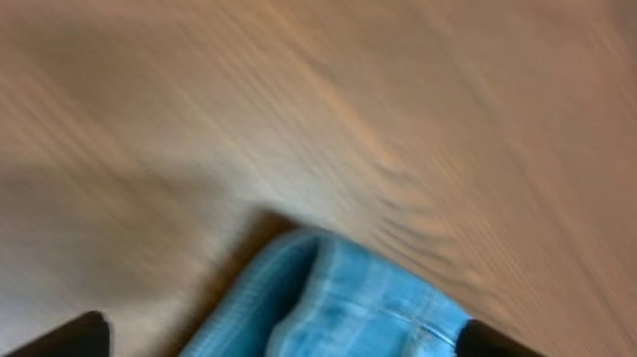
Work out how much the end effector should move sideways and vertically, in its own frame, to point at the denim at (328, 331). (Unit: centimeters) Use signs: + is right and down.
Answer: (2.7, 10.2)
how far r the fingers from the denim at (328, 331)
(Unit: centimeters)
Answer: 14.6
